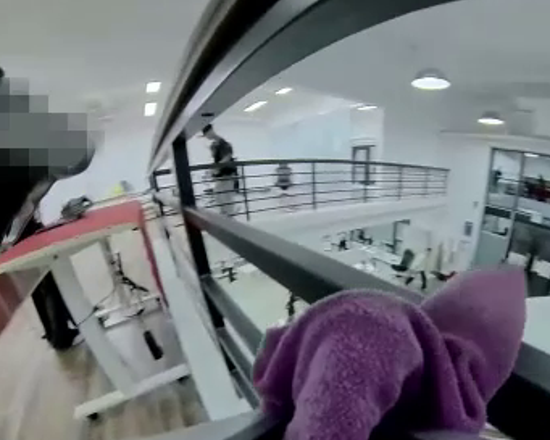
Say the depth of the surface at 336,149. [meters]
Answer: 6.3 metres
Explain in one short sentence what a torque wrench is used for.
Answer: It tightens bolts or nuts to a specific torque.
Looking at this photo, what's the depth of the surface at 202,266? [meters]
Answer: 0.6 metres
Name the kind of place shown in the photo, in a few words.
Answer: An indoor, two-level office-like space
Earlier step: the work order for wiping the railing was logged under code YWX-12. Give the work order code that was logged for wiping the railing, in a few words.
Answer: Work order code YWX-12
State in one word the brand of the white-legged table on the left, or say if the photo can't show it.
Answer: Unknown
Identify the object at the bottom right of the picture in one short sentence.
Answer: It is a purple fuzzy cloth, like a towel.
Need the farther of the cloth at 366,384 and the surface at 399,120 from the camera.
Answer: the surface at 399,120
